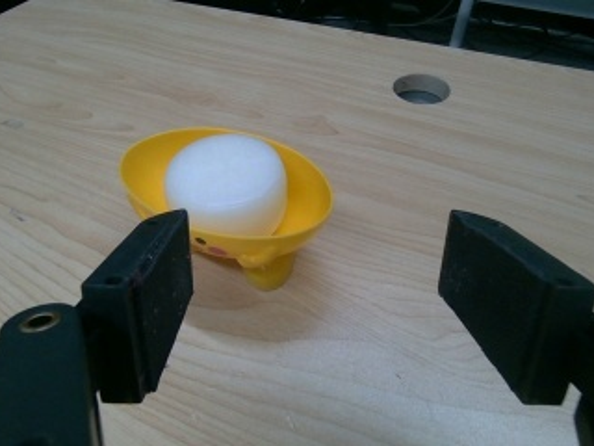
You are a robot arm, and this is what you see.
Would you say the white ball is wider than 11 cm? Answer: Nope.
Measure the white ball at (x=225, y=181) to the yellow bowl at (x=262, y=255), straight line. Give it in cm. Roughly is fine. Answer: Approx. 4 cm.
